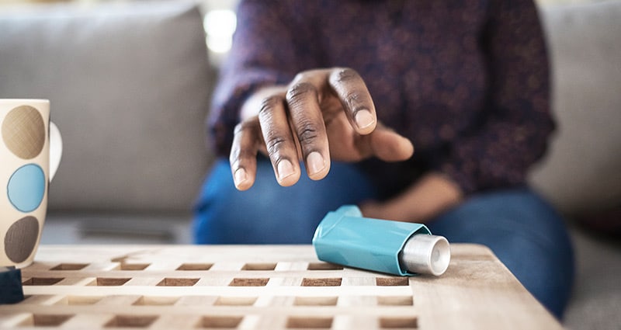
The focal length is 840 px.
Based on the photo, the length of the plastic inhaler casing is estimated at 76 mm.
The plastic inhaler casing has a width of 28 mm.
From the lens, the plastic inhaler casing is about 466 mm away.
